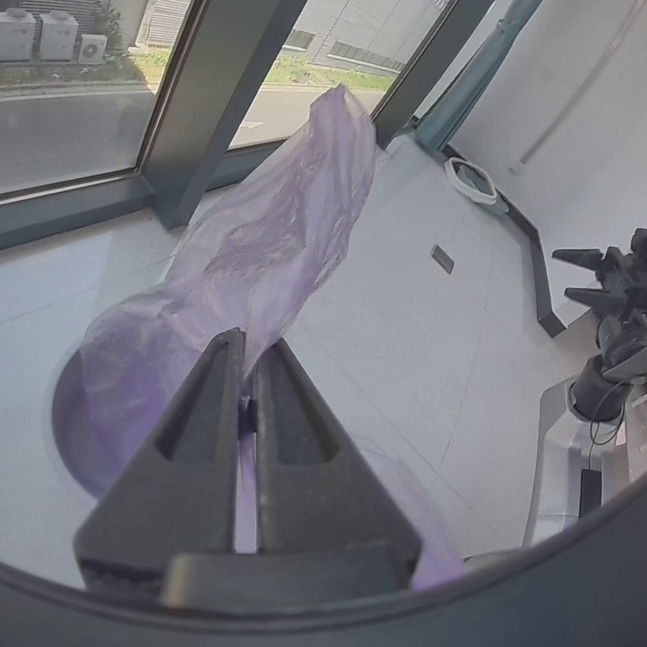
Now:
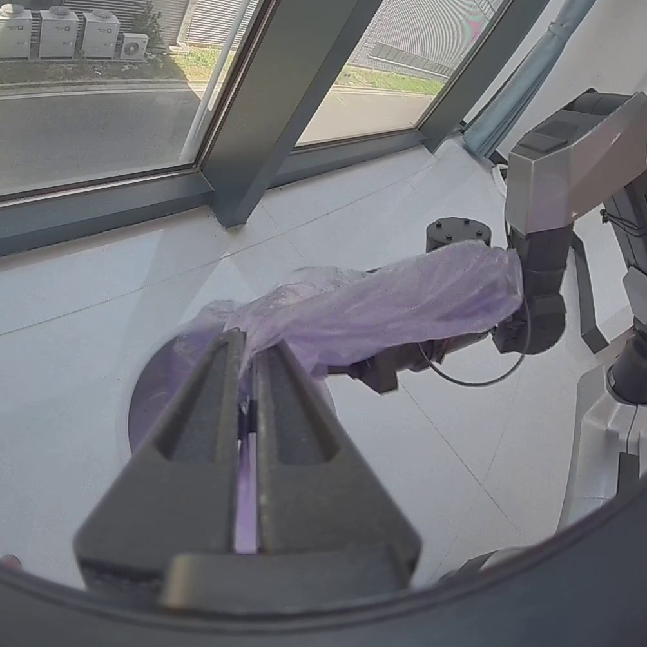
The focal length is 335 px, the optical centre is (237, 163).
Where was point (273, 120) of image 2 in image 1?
[206, 120]
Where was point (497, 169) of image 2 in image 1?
[449, 162]
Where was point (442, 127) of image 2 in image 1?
[394, 123]
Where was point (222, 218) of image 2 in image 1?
[164, 219]
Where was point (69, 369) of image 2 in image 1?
[17, 374]
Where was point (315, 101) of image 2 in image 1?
[246, 100]
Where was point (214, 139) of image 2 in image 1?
[153, 142]
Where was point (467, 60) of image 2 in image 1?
[415, 58]
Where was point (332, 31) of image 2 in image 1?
[258, 38]
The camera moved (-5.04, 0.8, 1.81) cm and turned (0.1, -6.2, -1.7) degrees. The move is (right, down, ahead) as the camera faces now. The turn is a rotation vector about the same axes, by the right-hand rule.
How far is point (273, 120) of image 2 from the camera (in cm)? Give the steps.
In image 1: (206, 120)
Lens distortion: small
Without the rotation = (206, 120) rotated by (-0.1, 6.2, 1.7) degrees = (244, 120)
Shift in x = 244 - 273 = -29 px
Pixels from centre = 244 - 237 = 7 px
Depth = (focal length · move right - pixels from centre · move ahead) / shift = (335 · (-5.04) - 7 · 1.81) / (-29) = (-1688.4 - 12.67) / (-29) = -1701.07 / (-29) = 58.7 cm
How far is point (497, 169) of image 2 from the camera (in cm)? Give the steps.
In image 1: (449, 162)
Lens distortion: too large to triangulate
Depth by eye ≈ 190.7 cm
